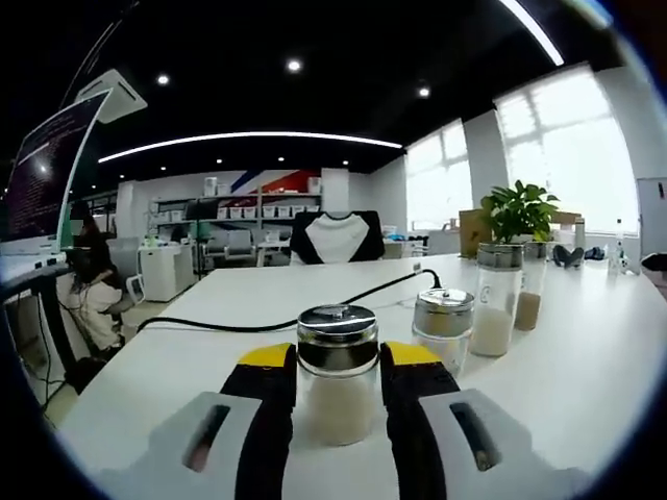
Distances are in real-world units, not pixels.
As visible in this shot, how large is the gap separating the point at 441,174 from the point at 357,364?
149.62 inches

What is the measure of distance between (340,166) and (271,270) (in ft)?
16.596

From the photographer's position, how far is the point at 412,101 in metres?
2.761

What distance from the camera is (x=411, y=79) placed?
7.299 ft

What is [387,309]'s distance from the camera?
370 millimetres

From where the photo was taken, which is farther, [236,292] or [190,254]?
[190,254]

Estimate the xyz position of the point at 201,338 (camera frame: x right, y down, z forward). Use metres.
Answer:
(-0.188, 0.123, 0.234)

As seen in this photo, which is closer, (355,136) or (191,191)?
(355,136)

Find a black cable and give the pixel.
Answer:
[291, 323]

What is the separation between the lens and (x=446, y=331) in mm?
122

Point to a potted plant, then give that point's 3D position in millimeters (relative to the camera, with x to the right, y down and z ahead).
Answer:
(518,215), at (748, -136, 688)

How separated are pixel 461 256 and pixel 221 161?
5.362 m

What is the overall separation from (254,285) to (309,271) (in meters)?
0.272

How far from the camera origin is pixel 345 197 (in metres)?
5.259

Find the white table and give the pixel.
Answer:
(584, 364)

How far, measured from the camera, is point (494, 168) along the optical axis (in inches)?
85.16

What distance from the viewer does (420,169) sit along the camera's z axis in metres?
3.795

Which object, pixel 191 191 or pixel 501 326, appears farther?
pixel 191 191

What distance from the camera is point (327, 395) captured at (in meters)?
0.090

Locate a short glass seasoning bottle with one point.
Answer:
[338,385]

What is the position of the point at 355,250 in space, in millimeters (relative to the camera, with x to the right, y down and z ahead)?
(75, 15, 1069)
